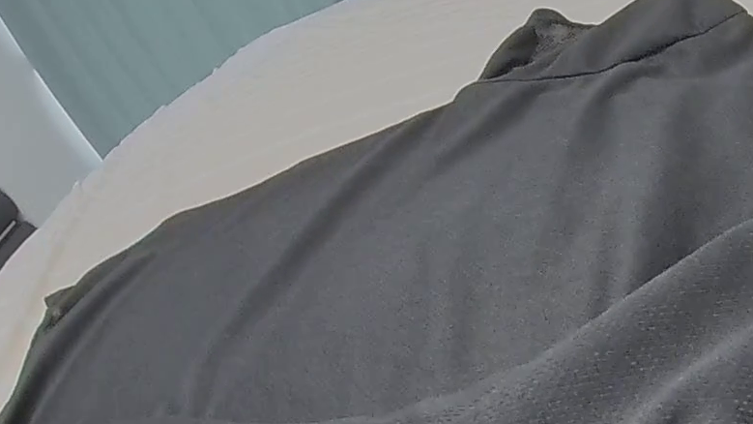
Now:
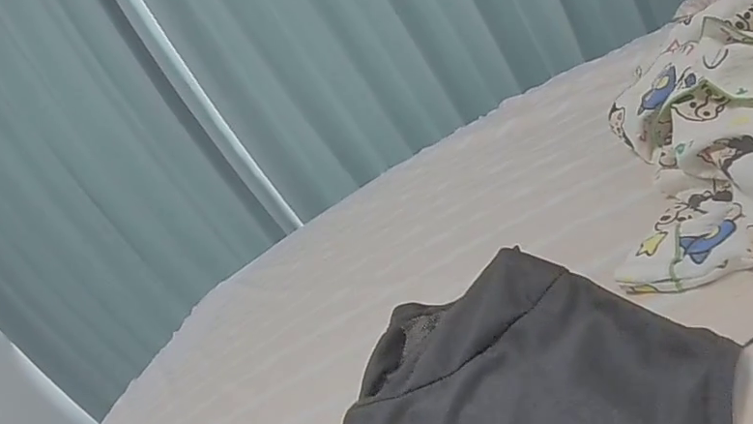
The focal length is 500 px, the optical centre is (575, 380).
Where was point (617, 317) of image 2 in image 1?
out of view
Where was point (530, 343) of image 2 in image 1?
[694, 61]
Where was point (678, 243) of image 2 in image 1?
out of view
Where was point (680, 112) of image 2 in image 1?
out of view
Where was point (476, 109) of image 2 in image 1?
out of view
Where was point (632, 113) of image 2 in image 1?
out of view
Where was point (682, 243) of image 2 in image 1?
out of view
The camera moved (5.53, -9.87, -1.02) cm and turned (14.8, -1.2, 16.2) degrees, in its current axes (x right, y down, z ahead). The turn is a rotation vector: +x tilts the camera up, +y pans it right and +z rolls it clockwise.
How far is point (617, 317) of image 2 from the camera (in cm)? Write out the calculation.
Match in image 1: out of view, so can't triangulate
Depth by eye ≈ 27.0 cm
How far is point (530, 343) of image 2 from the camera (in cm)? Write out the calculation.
Match in image 1: (694, 61)
Lens distortion: too large to triangulate
Depth by eye ≈ 29.2 cm
